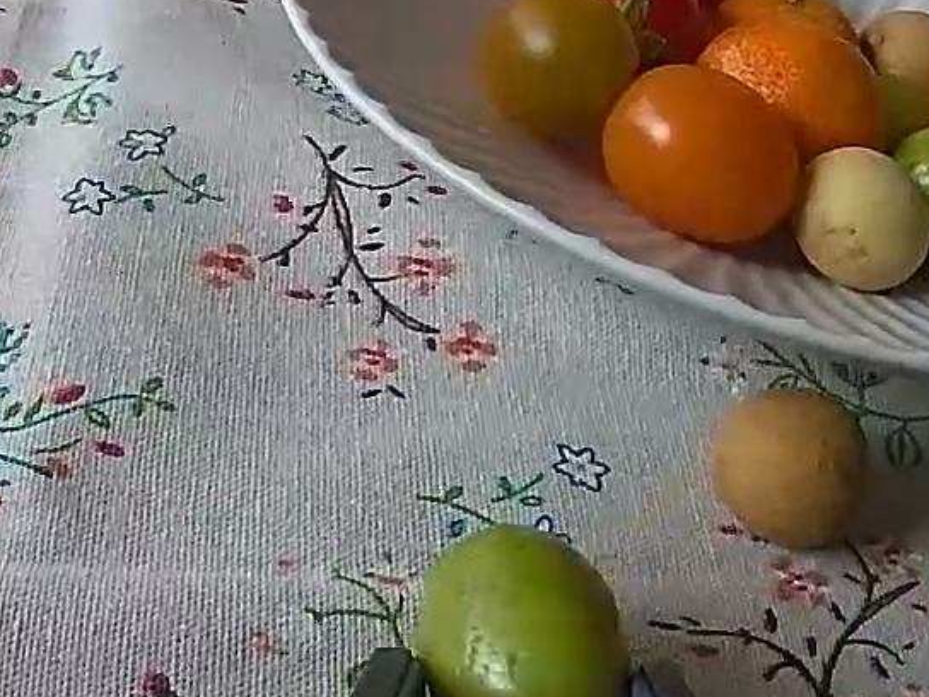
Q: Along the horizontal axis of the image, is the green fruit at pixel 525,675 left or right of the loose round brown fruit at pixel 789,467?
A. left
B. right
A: A.
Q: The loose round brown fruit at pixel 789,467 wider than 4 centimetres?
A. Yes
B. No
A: B.
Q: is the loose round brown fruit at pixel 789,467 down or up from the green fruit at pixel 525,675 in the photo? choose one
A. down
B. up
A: B.
